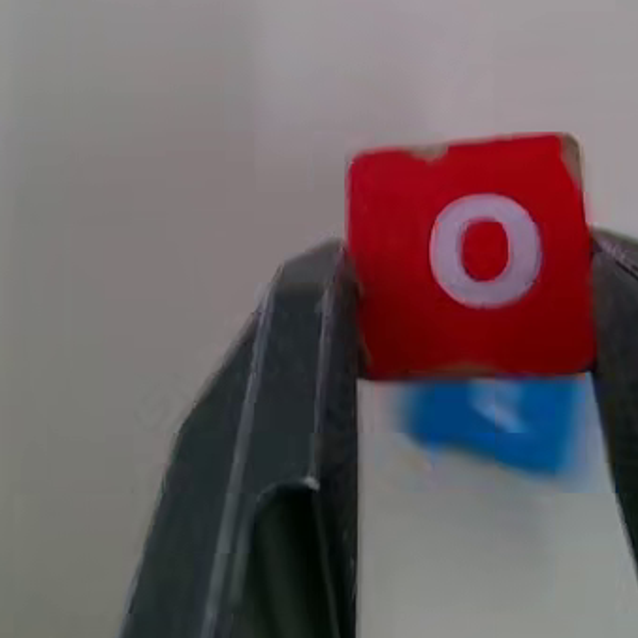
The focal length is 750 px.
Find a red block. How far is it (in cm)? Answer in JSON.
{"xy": [475, 256], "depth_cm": 9.7}
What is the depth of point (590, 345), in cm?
9.4
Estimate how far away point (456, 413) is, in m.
0.112
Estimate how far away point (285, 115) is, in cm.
14.6
